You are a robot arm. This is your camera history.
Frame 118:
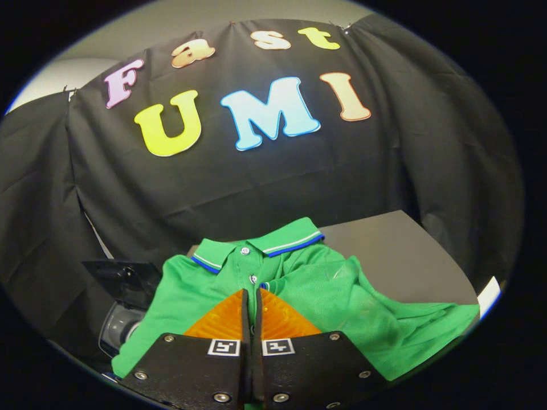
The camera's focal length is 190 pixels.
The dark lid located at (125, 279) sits 301 millimeters from the camera.
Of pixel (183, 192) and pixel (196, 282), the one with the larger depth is pixel (183, 192).
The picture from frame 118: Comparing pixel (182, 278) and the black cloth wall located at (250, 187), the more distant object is the black cloth wall located at (250, 187).
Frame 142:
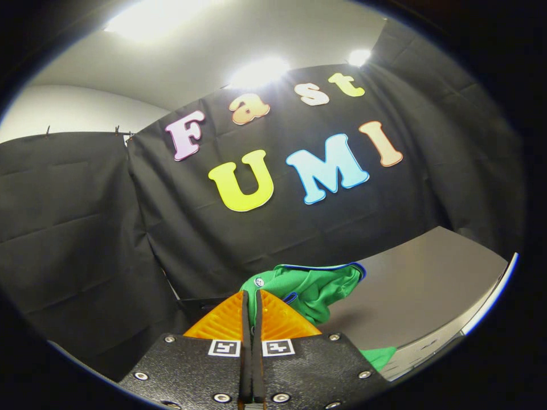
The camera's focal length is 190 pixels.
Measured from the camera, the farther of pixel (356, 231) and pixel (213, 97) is pixel (213, 97).
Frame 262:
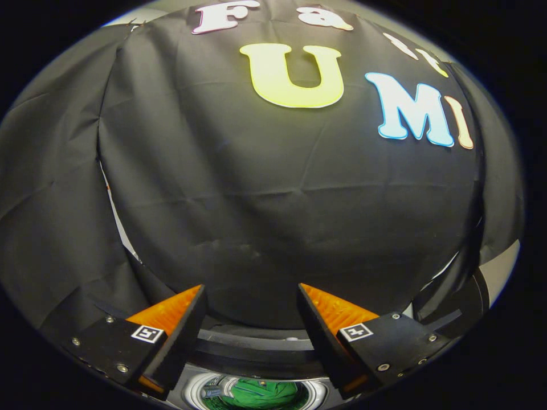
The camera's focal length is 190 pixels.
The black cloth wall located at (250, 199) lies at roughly 533 millimeters from the camera.
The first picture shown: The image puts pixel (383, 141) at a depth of 669 millimeters.
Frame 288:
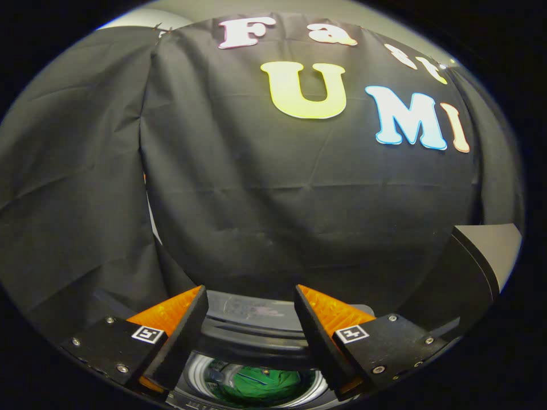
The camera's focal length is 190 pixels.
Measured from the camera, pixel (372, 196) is 646 millimeters away.
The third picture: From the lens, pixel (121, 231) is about 448 millimeters away.
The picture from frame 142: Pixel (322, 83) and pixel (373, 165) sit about 656 millimeters from each other.
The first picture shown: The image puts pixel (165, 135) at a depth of 667 millimeters.
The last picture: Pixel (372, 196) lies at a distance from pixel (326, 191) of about 187 millimeters.
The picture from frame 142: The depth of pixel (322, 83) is 883 millimeters.
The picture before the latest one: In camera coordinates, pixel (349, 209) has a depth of 569 millimeters.
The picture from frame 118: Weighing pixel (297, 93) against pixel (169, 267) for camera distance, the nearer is pixel (169, 267).
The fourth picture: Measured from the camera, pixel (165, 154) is 539 millimeters away.
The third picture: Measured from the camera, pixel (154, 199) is 461 millimeters away.
